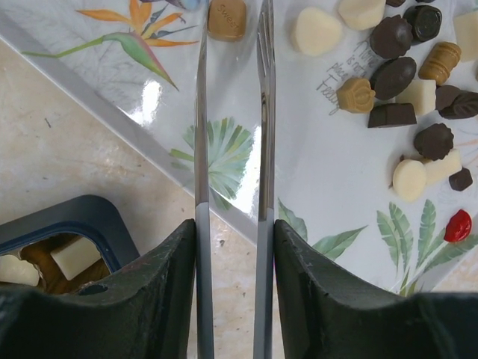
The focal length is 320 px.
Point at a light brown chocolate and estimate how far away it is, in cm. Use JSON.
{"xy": [227, 19], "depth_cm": 21.5}
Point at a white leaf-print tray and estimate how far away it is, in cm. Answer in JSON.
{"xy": [317, 150], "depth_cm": 26.2}
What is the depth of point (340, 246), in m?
0.293
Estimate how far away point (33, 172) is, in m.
0.228
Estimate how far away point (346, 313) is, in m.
0.045
